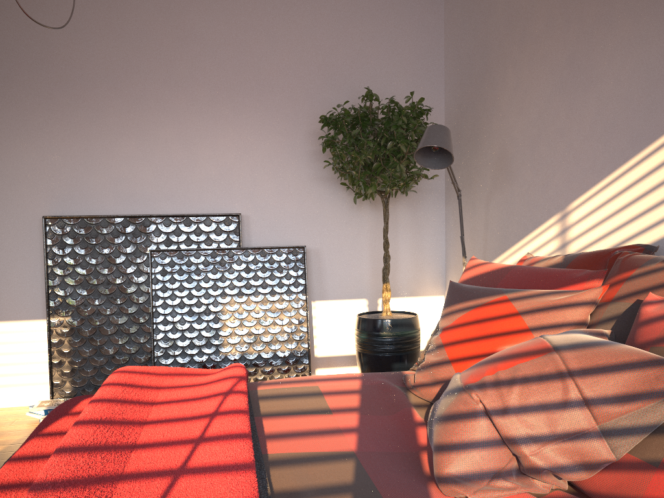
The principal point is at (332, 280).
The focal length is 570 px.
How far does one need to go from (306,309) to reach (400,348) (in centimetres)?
69

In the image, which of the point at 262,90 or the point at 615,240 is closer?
the point at 615,240

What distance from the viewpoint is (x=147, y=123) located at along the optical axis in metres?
3.81

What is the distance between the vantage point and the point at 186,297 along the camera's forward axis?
3743mm

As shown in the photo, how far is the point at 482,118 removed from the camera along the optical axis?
359cm

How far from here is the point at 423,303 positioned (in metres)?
4.26

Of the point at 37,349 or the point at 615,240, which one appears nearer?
the point at 615,240

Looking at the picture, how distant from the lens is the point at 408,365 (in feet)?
12.1

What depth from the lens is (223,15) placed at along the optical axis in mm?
3846

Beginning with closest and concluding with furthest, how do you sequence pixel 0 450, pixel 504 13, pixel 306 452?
1. pixel 306 452
2. pixel 0 450
3. pixel 504 13

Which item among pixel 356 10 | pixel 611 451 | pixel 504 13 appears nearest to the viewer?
pixel 611 451

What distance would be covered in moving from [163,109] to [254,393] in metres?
2.57

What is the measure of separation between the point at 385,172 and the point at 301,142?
685 mm

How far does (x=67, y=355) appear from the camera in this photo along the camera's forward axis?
3.70 metres

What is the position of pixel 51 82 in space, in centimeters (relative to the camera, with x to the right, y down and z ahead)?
(-180, -127, 368)

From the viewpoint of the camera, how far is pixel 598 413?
121cm

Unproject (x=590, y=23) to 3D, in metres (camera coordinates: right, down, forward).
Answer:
(1.14, -1.13, 2.53)

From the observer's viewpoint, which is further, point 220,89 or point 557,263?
point 220,89

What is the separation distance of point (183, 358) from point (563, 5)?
292 centimetres

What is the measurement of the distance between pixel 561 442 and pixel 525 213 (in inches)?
82.4

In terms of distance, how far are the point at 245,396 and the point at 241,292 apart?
7.16 ft

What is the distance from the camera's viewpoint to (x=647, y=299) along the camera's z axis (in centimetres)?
163

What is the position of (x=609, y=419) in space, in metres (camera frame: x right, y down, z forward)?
(0.58, 0.29, 1.20)
